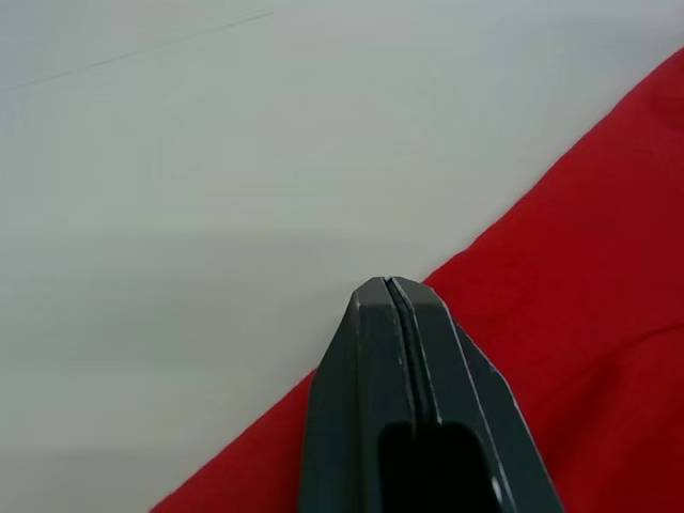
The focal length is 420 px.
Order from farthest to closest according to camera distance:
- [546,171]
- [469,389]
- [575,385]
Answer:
[546,171] > [575,385] > [469,389]

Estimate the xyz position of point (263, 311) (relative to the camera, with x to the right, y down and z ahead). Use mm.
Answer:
(-20, 14, 105)

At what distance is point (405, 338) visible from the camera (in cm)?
6.7

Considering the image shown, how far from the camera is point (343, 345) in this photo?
0.224 feet

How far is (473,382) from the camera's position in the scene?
0.204 ft

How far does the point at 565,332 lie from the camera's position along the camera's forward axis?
0.093 m

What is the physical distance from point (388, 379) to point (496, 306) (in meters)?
0.047

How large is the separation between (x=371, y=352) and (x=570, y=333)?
0.183ft

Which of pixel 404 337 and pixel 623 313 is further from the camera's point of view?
pixel 623 313

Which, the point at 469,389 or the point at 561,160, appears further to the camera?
the point at 561,160

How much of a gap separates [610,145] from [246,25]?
0.630 feet

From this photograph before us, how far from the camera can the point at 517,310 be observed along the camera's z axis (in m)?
0.097

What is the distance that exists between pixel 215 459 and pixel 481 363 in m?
0.053

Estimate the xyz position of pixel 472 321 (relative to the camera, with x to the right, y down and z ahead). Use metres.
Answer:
(0.029, 0.015, 0.094)

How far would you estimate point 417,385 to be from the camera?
61 millimetres

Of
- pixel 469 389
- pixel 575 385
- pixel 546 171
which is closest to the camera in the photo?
pixel 469 389

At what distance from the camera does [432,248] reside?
4.41 inches

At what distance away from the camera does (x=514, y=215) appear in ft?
0.420

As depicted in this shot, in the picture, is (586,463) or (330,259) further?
(330,259)

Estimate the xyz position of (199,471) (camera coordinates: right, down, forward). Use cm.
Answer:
(-2.7, 4.1, 8.0)

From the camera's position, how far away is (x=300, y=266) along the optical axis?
0.114m

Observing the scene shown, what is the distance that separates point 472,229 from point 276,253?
0.054m
